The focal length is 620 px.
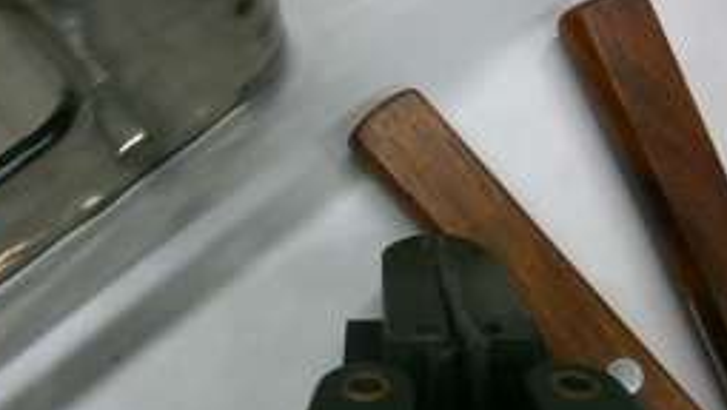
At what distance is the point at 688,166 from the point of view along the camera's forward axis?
0.353 ft

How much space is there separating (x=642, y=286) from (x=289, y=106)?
0.241 ft

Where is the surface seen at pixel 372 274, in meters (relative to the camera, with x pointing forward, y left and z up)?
(0.111, -0.002, -0.013)

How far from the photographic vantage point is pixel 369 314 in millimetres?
110

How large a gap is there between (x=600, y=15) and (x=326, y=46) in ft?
0.167

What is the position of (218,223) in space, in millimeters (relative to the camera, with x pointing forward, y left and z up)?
(113, 26, -3)

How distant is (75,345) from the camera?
10.7cm

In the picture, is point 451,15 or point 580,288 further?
point 451,15

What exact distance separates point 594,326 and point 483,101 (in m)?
0.047

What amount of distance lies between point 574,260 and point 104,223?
8.5 cm

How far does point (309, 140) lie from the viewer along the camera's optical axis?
11.7 cm

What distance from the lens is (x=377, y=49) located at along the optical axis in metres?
0.121

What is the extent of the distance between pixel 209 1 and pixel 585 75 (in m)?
0.070

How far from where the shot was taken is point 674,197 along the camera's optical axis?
10.6cm

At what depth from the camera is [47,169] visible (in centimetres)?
8.8

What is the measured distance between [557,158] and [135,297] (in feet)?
0.267

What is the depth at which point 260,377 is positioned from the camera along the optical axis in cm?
10.7

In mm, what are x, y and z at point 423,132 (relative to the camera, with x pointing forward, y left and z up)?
(103, -10, 12)

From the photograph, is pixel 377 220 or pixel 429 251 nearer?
pixel 429 251

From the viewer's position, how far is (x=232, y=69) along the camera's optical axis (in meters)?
0.102

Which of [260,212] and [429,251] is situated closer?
[429,251]
